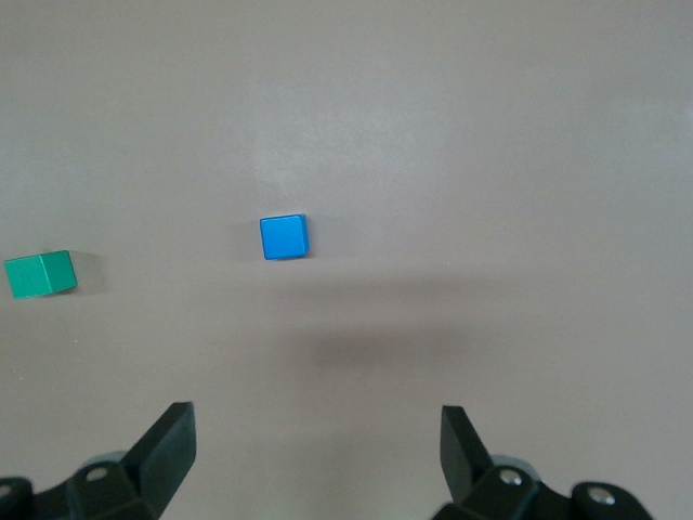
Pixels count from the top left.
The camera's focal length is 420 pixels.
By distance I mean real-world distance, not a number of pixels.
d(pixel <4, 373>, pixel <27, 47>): 43.5 centimetres
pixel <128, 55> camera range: 52.0 centimetres
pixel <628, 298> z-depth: 55.5 centimetres
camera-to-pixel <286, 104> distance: 52.6 centimetres
